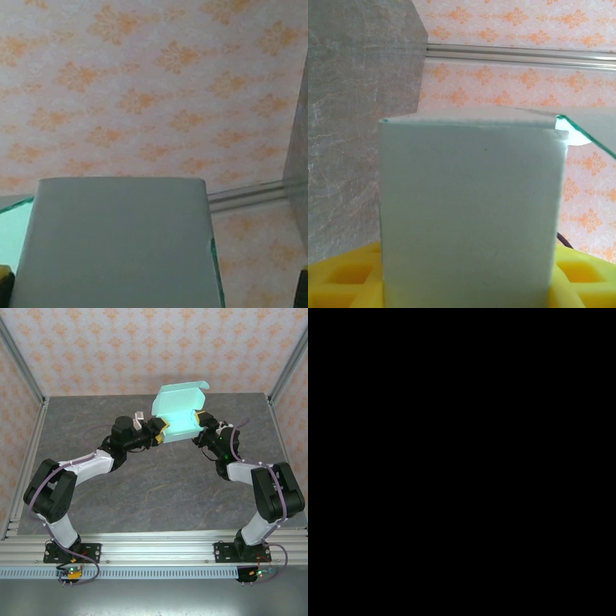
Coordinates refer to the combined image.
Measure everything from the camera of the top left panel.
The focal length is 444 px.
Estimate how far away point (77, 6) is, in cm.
45.2
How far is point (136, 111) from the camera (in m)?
0.617
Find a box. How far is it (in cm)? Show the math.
Location: (117, 291)
Opposite edges: (15, 285), (220, 285)
Span in pixels = 220 − 15 = 205 px
Real span ≈ 4.1 cm
Distance from the camera = focal length × real span / span in pixels = 444 × 4.1 / 205 = 8.9 cm
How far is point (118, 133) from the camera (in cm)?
65.5
